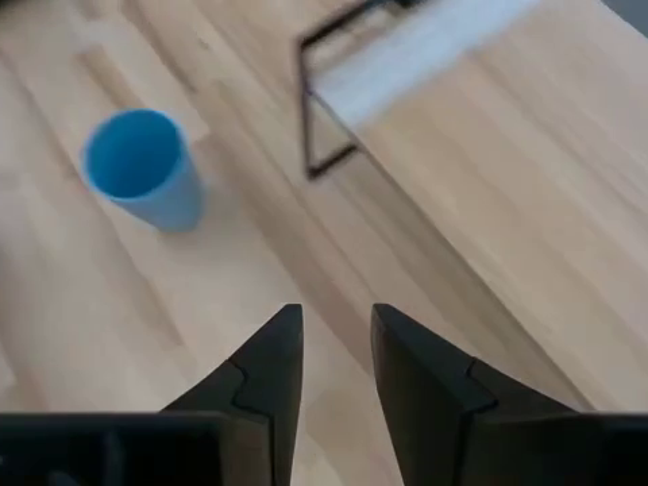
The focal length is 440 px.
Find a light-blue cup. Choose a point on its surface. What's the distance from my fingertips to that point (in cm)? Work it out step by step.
Where the fingertips would meet: pixel (344, 321), depth ≈ 10.9 cm
Light-blue cup: pixel (138, 168), depth ≈ 39.1 cm
Forward = object depth − fingertip depth = 39.1 − 10.9 = 28.2 cm
Right of the fingertips ≈ -15.6 cm
Down from the fingertips ≈ -8.8 cm
Distance = √(forward² + right² + down²) = √(28.2² + (-15.6)² + (-8.8)²) = 33.4 cm
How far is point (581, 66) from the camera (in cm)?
28.7
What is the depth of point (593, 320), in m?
0.24
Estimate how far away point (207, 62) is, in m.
0.48
